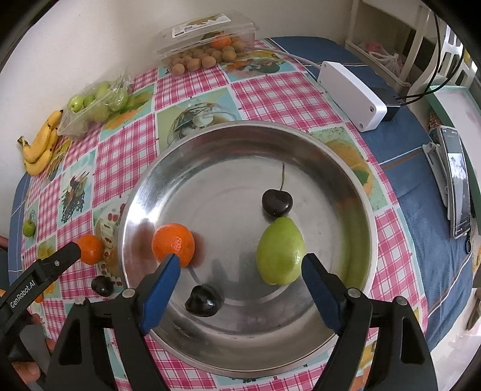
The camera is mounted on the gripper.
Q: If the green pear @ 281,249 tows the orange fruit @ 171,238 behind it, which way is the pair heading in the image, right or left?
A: right
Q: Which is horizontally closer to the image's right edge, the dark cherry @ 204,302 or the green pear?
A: the green pear
